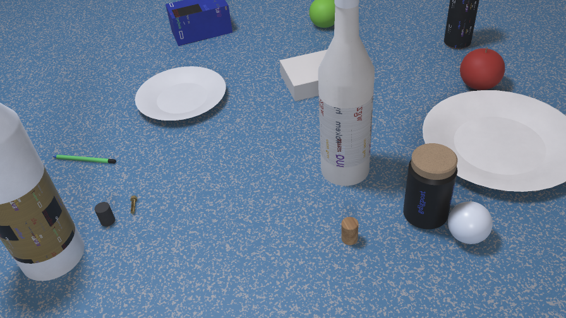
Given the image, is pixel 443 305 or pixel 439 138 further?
pixel 439 138

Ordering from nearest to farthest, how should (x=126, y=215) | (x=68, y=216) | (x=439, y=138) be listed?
1. (x=68, y=216)
2. (x=126, y=215)
3. (x=439, y=138)

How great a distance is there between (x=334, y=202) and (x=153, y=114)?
379mm

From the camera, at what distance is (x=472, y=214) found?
0.695 metres

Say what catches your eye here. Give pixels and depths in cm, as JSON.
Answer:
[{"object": "cylinder", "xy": [349, 231], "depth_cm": 72.1}, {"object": "pen", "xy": [84, 159], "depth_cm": 90.4}, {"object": "ball", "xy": [470, 223], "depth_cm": 69.3}, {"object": "plate", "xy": [180, 93], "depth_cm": 102.6}]

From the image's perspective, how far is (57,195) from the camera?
69.7 centimetres

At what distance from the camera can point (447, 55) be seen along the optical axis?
1.064 metres

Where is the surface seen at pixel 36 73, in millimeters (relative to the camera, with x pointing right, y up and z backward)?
(-513, 179, -1122)

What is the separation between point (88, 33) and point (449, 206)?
90.8 centimetres

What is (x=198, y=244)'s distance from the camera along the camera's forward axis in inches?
29.99

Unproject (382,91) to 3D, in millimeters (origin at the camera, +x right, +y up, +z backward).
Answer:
(184, 125, -993)

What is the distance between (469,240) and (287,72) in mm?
460

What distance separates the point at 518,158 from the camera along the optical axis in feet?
2.740

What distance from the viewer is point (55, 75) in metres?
1.112

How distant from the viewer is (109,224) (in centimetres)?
79.8

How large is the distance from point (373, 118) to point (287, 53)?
0.270m

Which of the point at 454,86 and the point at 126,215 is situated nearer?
the point at 126,215

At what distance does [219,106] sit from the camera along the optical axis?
99.5 centimetres
